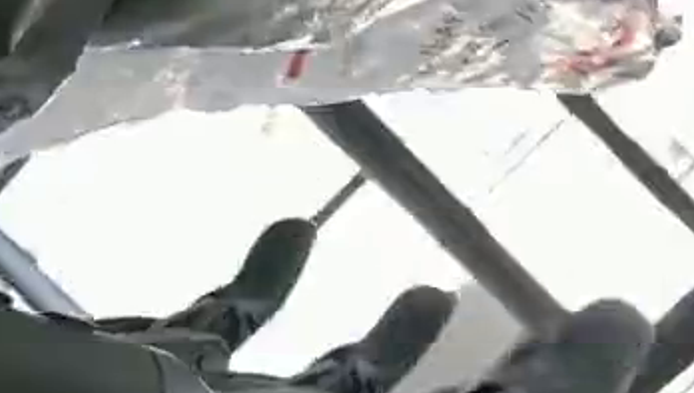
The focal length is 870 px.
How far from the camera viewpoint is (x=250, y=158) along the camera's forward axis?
2.76 meters

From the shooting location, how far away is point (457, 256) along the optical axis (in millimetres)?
2828

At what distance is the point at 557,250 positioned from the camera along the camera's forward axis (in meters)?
2.83

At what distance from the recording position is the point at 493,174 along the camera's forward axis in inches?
111.56

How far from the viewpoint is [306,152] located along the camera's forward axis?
272.7cm

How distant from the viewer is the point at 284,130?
2732mm
